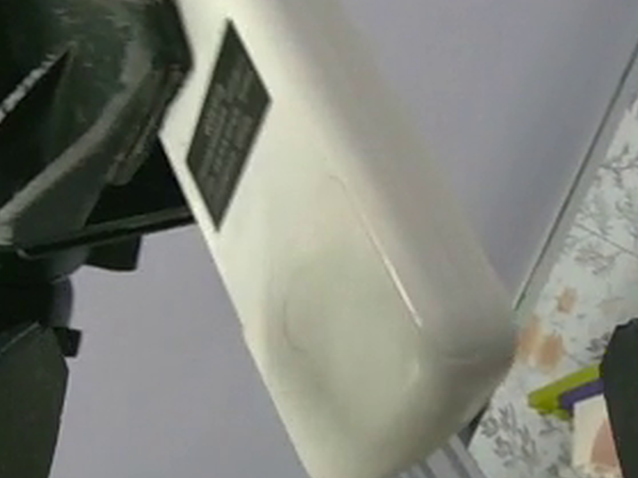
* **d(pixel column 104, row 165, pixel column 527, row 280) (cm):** 61
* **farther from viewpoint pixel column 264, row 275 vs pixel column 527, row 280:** pixel column 527, row 280
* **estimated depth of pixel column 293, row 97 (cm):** 14
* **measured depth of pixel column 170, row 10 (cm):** 17
